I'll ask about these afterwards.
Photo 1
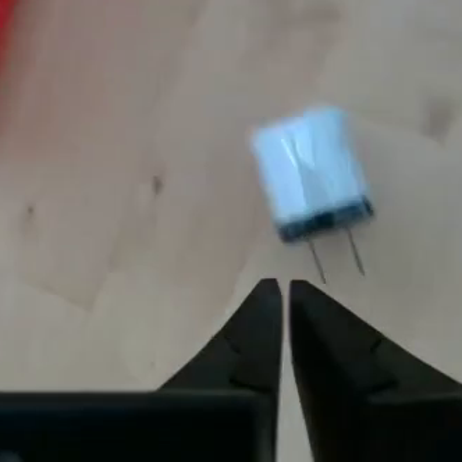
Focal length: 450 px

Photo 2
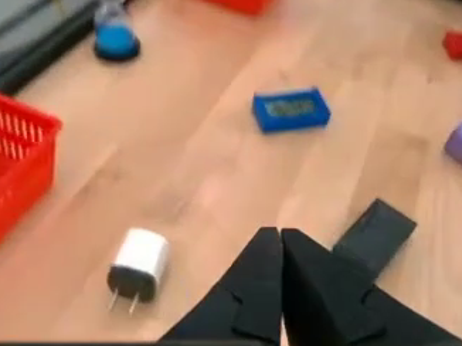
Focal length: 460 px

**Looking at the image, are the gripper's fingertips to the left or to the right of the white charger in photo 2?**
right

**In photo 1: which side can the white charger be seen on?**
right

